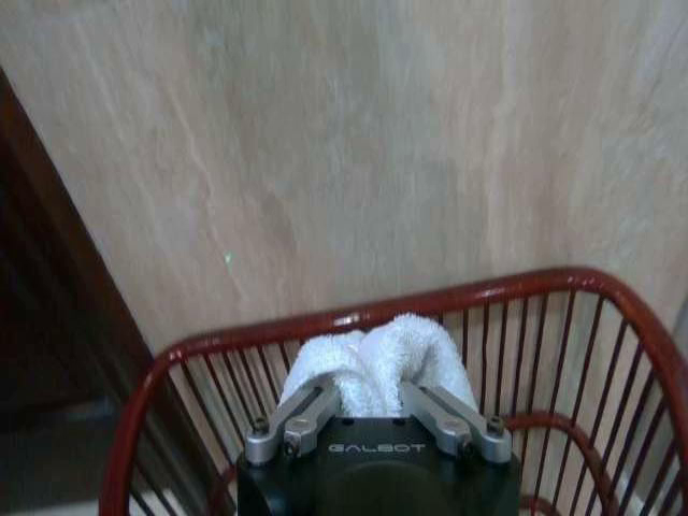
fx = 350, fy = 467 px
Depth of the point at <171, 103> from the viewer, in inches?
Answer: Around 8.8 in.
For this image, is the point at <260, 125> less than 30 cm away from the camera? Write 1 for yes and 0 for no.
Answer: 1
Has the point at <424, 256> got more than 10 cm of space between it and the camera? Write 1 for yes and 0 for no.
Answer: 1
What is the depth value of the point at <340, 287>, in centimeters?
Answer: 28.1 cm or so.
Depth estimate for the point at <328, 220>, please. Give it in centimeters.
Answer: The depth is 25.8 cm.
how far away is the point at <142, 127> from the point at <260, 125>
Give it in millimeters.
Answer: About 79 mm apart.
